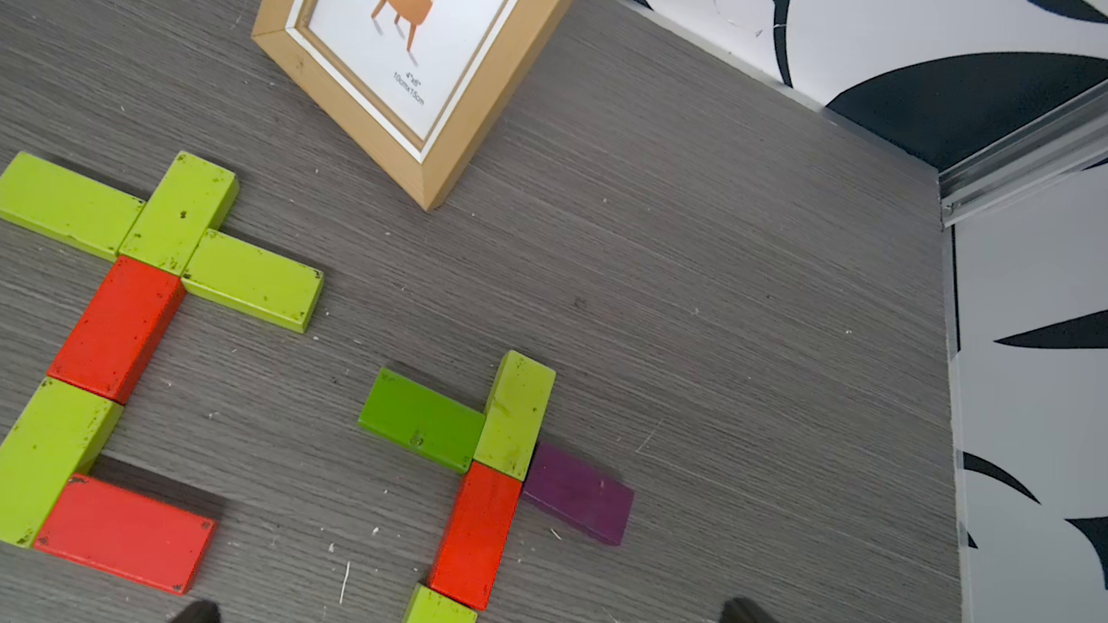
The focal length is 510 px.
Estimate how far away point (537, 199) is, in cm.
32.9
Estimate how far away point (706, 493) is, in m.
0.296
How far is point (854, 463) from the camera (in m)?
0.332
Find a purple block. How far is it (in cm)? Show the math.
Position in the image: (565, 485)
Edge pixels: (530, 467), (628, 520)
Apparent size = sqrt((628 - 530)^2 + (520 - 467)^2) = 111 px
Actual size ≈ 5.8 cm
Depth = focal length * actual size / apparent size = 510 * 5.8 / 111 = 26.6 cm
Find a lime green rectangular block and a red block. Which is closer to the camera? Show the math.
Lime green rectangular block: at (189, 205), depth ≈ 25.6 cm
Red block: at (128, 535), depth ≈ 21.1 cm
Compare the depths: 21.1 < 25.6
Closer to the camera: red block
